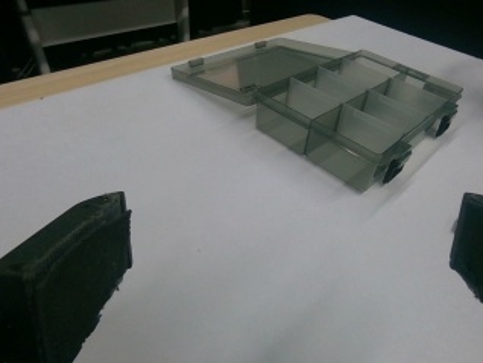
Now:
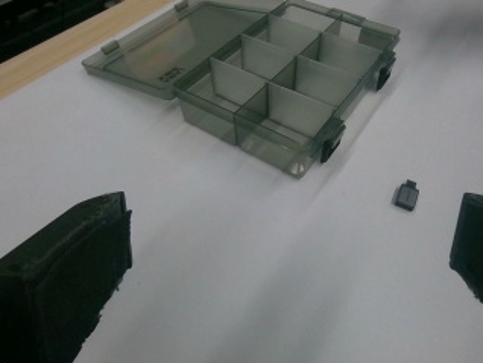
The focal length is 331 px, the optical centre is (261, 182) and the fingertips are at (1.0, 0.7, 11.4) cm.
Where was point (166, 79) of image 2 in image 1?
[245, 91]
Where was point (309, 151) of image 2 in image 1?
[378, 163]
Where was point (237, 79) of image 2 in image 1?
[312, 99]
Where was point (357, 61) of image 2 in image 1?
[422, 106]
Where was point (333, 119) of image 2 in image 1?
[401, 142]
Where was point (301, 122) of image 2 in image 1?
[368, 143]
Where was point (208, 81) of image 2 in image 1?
[283, 99]
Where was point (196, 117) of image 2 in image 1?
[270, 125]
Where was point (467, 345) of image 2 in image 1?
out of view
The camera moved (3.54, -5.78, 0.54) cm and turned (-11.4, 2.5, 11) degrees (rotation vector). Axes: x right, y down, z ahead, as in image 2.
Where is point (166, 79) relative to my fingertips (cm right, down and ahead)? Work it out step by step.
Same point in image 1: (245, 91)
Lens distortion: small
Without the rotation = (245, 91) rotated by (11.4, -2.5, -11) degrees = (203, 22)
Parallax in y = 22 - 79 = -57 px
Pixels from centre = 22 - 182 = -160 px
Depth = (focal length * move down - pixels from centre * move ahead) / parallax = (331 * (-5.78) - (-160) * 0.54) / (-57) = (-1913.18 - (-86.4)) / (-57) = -1826.78 / (-57) = 32.0 cm
Right of the camera = (x - centre x) * depth / focal length = (166 - 261) * 32.0 / 331 = -9.2 cm
Down from the camera = (y - centre y) * depth / focal length = (79 - 182) * 32.0 / 331 = -10.0 cm
From the fingertips = (right, down, depth) - fingertips = (-9.2, -10.0, 32.0) - (1.0, 0.7, 11.4) = (-10.2, -10.7, 20.6) cm
Between the fingers? no
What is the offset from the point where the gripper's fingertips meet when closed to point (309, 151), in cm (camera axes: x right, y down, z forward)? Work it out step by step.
Same point in image 1: (378, 163)
Lens distortion: small
Without the rotation = (378, 163) rotated by (11.4, -2.5, -11) degrees = (354, 75)
Parallax in y = 75 - 151 = -76 px
Pixels from centre = 75 - 182 = -107 px
Depth = (focal length * move down - pixels from centre * move ahead) / parallax = (331 * (-5.78) - (-107) * 0.54) / (-76) = (-1913.18 - (-57.78)) / (-76) = -1855.4 / (-76) = 24.4 cm
Right of the camera = (x - centre x) * depth / focal length = (309 - 261) * 24.4 / 331 = 3.5 cm
Down from the camera = (y - centre y) * depth / focal length = (151 - 182) * 24.4 / 331 = -2.3 cm
From the fingertips = (right, down, depth) - fingertips = (3.5, -2.3, 24.4) - (1.0, 0.7, 11.4) = (2.5, -3.0, 13.0) cm
Between the fingers? no
